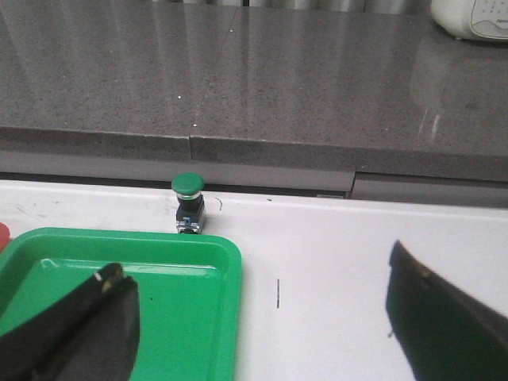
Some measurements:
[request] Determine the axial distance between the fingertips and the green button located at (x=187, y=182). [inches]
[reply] Approximately 13.2 inches.
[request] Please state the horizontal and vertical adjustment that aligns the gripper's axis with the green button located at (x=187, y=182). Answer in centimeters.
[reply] It's 8.1 centimeters to the left and 9.4 centimeters down.
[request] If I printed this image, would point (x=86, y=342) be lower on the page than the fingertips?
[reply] Yes.
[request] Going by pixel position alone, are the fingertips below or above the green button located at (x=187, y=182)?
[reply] In the 2D image, the fingertips are below the green button located at (x=187, y=182).
